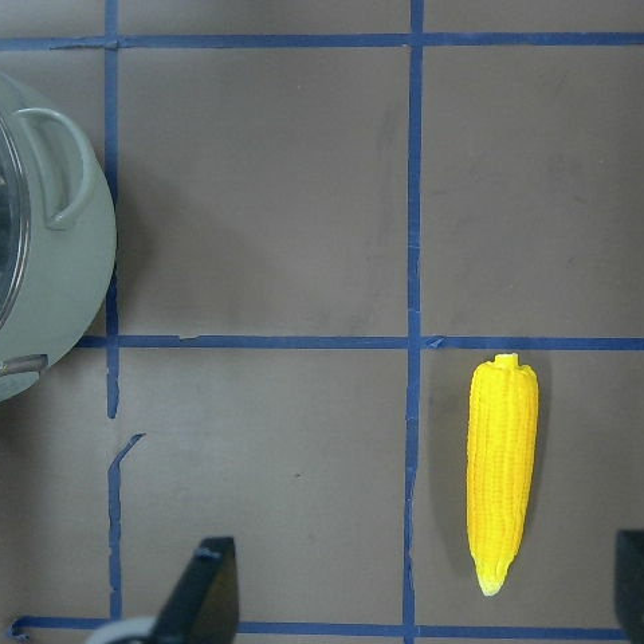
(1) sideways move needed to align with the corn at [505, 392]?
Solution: right: 0.080m
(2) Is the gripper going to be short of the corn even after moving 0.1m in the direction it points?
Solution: yes
